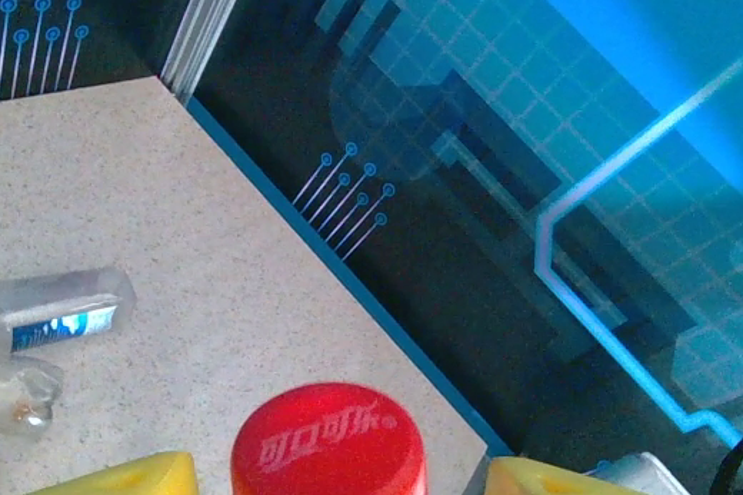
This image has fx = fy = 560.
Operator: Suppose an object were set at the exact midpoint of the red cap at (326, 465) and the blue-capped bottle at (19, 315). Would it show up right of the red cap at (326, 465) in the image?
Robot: No.
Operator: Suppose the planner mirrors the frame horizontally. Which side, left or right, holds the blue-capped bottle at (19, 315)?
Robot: Right.
